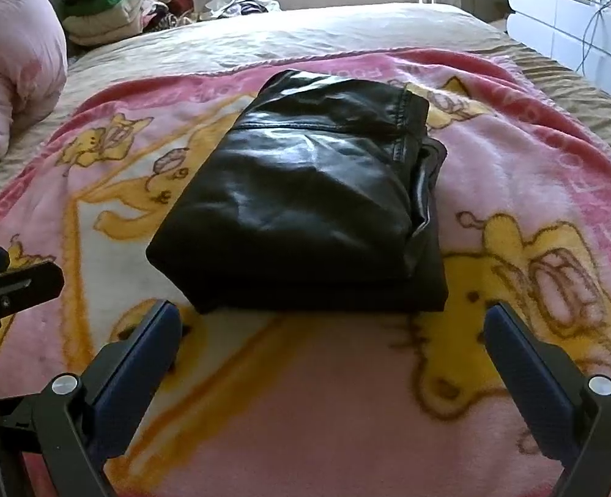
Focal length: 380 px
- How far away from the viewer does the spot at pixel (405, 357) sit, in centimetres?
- 24.3 cm
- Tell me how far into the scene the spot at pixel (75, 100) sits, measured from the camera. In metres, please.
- 0.930 m
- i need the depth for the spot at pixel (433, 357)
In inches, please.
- 9.3 in
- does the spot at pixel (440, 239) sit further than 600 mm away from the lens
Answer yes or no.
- no
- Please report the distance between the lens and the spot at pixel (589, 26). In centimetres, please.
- 106.4 cm
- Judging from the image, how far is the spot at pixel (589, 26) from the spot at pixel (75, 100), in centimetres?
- 201.7 cm
